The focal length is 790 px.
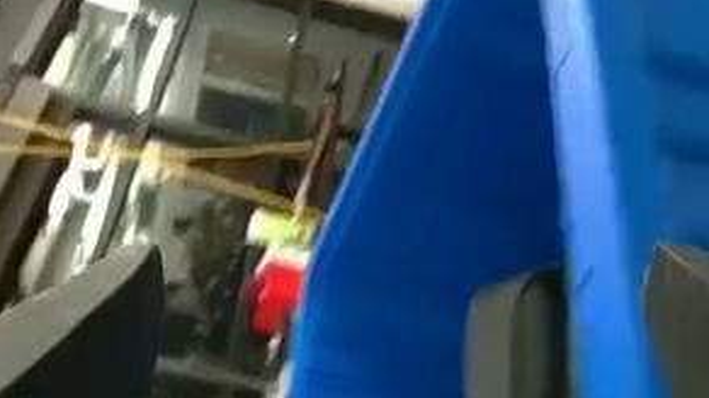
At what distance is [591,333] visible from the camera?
0.519ft

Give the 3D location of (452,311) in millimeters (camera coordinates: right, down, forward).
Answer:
(71, 81, 581)

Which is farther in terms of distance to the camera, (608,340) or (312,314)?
(312,314)

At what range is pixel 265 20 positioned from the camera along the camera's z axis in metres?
4.04

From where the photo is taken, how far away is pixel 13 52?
3686 mm

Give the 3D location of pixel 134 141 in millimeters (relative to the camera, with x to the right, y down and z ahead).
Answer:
(-1066, -280, 3782)

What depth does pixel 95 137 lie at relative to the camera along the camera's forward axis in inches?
148.54

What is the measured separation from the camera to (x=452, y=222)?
53.4 cm

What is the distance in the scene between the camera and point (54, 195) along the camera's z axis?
371.8 centimetres

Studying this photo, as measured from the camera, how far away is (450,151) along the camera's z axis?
0.48 meters

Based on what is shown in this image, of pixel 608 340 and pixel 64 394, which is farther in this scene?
pixel 608 340

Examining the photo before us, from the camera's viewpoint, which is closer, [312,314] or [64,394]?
[64,394]

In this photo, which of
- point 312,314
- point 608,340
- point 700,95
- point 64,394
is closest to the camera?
point 64,394

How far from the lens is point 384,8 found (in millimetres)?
4047

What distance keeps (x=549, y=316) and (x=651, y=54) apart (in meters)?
0.24

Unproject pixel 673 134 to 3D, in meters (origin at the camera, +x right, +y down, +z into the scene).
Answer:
(0.075, -0.015, 0.186)

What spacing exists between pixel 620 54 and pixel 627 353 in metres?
0.07

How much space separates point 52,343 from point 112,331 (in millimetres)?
13

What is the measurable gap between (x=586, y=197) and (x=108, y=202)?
12.387ft

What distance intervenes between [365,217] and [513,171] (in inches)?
4.17

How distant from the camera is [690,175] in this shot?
0.18m

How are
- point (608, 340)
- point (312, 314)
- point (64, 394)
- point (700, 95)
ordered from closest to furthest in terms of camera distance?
point (64, 394) → point (608, 340) → point (700, 95) → point (312, 314)

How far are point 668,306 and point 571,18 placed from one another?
4.40 inches
